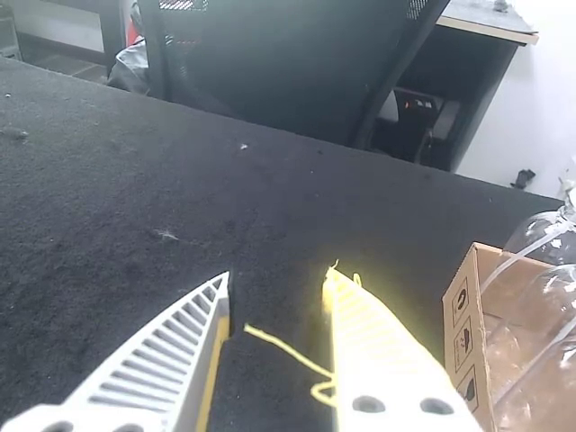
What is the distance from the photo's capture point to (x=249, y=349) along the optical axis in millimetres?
235

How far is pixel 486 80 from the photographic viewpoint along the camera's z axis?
1403 mm

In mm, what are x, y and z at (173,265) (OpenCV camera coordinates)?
(-71, 36, 279)

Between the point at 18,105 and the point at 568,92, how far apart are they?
5.272ft

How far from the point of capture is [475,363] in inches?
7.92

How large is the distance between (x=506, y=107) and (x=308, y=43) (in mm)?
1180

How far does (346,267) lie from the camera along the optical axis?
301mm

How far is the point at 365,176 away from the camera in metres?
0.408

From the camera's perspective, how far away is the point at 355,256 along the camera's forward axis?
312 millimetres

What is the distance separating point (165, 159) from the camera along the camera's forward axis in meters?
0.382

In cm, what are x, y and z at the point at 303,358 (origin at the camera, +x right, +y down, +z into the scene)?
(1.5, 8.4, 23.4)

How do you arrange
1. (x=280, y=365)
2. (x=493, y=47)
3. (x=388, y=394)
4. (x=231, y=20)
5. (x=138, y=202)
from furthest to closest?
(x=493, y=47) → (x=231, y=20) → (x=138, y=202) → (x=280, y=365) → (x=388, y=394)

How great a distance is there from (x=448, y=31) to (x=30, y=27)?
1.942m

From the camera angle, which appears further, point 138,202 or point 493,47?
point 493,47

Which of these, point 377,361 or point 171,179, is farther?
point 171,179

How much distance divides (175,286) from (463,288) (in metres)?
0.180

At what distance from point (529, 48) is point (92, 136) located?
1505mm

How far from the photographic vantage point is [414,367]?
8.8 cm

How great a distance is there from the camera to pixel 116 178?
34.8cm

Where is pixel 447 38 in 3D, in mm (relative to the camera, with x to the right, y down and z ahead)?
(541, -552, 1314)

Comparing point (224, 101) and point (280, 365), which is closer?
point (280, 365)

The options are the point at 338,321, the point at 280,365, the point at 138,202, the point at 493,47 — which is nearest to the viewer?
the point at 338,321

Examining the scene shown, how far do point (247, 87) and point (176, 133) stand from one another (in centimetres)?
30.4
